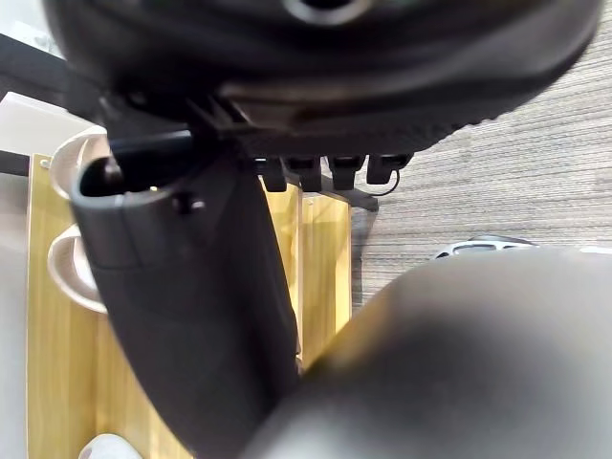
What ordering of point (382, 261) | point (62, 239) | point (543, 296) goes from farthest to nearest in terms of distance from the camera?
point (382, 261)
point (62, 239)
point (543, 296)

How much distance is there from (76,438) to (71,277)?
0.208 m

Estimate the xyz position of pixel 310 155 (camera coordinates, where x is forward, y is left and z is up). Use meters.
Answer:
(0.071, 0.001, 0.019)

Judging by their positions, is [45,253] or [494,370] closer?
[494,370]

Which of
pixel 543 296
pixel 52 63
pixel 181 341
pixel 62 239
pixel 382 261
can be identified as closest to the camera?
pixel 181 341

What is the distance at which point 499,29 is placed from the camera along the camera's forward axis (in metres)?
0.041

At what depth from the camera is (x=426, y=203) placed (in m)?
0.570

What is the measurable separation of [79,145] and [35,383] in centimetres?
27.8

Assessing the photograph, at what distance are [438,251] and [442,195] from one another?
0.352ft

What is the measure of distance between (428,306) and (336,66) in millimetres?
72

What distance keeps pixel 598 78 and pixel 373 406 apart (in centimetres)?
64.6

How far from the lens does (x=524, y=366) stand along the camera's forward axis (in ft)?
0.209

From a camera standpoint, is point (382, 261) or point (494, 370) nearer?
point (494, 370)

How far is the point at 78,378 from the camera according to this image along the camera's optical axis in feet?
1.145

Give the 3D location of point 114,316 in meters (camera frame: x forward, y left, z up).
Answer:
(0.052, 0.036, -0.015)

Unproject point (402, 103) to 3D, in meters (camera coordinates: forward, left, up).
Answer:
(0.053, -0.016, 0.024)

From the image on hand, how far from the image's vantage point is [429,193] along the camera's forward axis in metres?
0.567

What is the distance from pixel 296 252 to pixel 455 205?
33.0 centimetres

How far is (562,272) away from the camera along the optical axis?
100mm

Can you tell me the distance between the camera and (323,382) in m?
0.067

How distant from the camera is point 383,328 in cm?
7.8

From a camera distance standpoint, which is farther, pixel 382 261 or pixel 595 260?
pixel 382 261

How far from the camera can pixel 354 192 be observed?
1.811 ft
